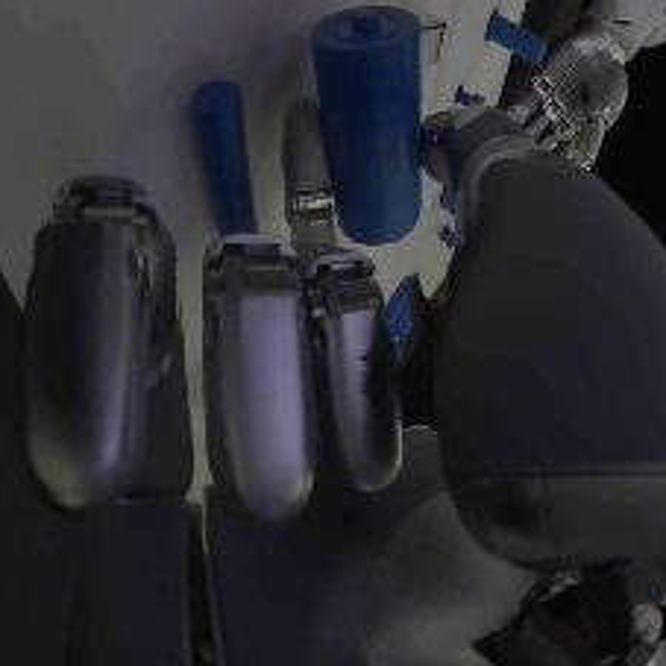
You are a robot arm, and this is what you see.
the blue cylinder at (368, 112) depth (from camera): 4.0 inches
depth reading for pixel (253, 77): 4.6 inches
pixel (277, 95) distance from viewpoint: 5.1 inches
3D distance between the blue cylinder at (368, 112) and pixel (277, 95): 1.8 inches
